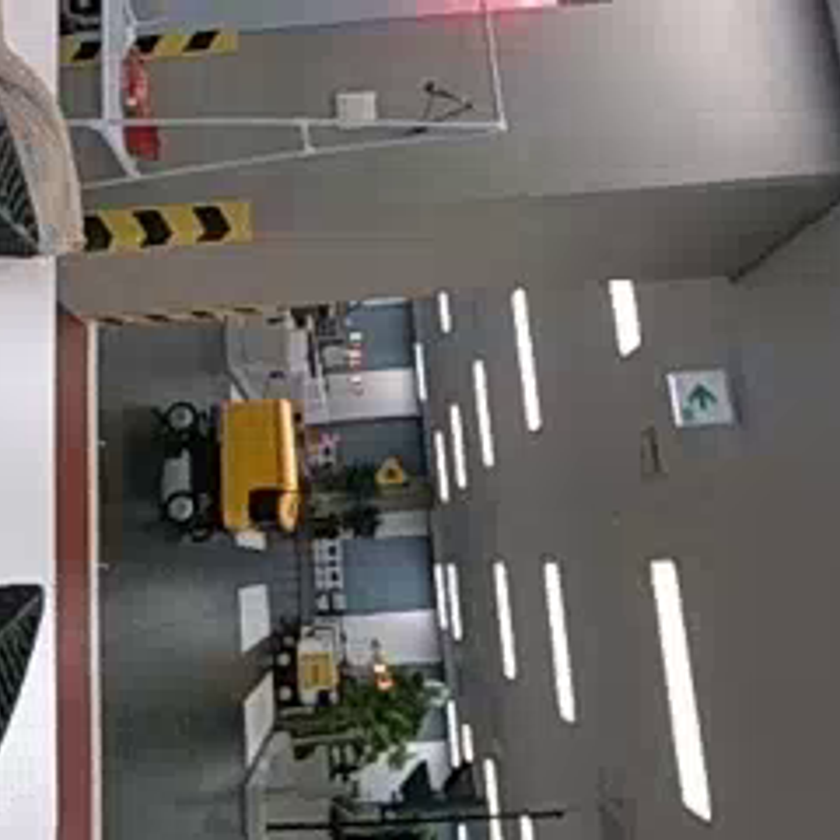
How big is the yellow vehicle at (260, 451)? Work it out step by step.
Actual span: about 71.8 cm
Opposite edges: (260, 400), (260, 526)
Span in pixels = 526 - 400 = 126 px
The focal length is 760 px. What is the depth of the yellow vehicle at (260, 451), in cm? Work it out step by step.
Distance from the camera = focal length * actual span / span in pixels = 760 * 71.8 / 126 = 433.1 cm
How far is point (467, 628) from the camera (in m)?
9.550
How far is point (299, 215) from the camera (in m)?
2.366
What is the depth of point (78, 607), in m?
2.905
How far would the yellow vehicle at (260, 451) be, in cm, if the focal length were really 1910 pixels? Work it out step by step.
Distance from the camera = focal length * actual span / span in pixels = 1910 * 71.8 / 126 = 1088.4 cm
